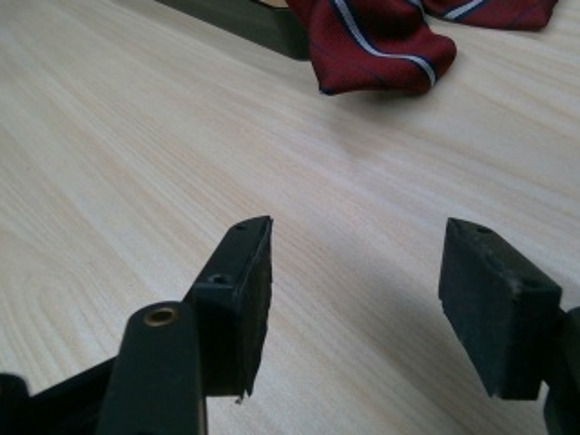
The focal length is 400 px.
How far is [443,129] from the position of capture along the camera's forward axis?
154 mm

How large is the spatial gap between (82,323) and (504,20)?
22.0 centimetres

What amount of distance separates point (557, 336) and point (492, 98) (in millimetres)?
117

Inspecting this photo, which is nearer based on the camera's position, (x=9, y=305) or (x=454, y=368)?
(x=454, y=368)

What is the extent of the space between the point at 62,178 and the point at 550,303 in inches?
8.75

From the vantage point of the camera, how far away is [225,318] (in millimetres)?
69

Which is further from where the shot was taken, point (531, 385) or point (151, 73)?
point (151, 73)

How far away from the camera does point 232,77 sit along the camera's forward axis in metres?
0.204

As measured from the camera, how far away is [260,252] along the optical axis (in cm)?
8.5

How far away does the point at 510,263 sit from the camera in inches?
2.77

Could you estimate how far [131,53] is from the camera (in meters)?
0.239

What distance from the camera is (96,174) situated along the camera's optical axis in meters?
0.205

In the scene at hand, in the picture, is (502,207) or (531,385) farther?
(502,207)

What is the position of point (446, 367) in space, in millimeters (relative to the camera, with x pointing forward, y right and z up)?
(119, 49, -47)

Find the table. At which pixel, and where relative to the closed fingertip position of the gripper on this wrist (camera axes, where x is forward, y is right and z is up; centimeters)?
(356, 180), offset (4.5, 1.0, 2.1)

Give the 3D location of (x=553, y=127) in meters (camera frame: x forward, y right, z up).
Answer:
(0.139, 0.098, 0.034)

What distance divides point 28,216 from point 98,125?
0.058 meters

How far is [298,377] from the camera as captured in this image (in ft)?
0.437
